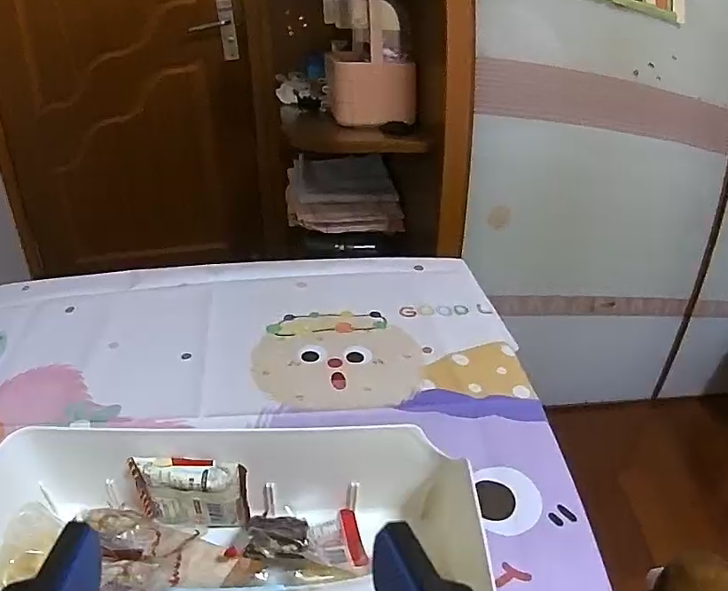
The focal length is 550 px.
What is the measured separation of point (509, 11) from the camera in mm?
915

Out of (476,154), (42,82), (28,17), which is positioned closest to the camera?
(476,154)

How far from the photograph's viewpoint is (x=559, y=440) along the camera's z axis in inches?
54.11

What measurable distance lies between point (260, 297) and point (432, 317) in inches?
7.95

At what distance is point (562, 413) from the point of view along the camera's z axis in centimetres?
146.7

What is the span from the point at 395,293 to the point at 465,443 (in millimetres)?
245

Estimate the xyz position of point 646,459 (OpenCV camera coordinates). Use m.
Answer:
(0.819, 0.407, 1.334)

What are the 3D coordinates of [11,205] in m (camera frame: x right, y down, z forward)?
(-1.143, -0.351, 1.528)

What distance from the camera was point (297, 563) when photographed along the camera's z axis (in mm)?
309

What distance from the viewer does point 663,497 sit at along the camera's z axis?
1224 millimetres

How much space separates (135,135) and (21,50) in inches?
18.48

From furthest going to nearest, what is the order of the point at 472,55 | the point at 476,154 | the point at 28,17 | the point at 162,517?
the point at 28,17
the point at 476,154
the point at 472,55
the point at 162,517

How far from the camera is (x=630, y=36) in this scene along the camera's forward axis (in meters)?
0.95

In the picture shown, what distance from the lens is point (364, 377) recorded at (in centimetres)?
51.7

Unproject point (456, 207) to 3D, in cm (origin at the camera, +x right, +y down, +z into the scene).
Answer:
(19.3, -18.1, 109.9)

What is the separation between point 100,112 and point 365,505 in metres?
1.53

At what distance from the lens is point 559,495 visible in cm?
40.5

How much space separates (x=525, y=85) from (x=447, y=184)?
26.6 centimetres

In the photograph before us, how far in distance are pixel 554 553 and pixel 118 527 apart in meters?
0.32

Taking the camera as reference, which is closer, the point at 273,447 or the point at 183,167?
the point at 273,447

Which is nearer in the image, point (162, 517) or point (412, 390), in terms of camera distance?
point (162, 517)

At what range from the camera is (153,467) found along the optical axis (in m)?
0.33

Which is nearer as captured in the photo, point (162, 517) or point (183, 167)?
point (162, 517)
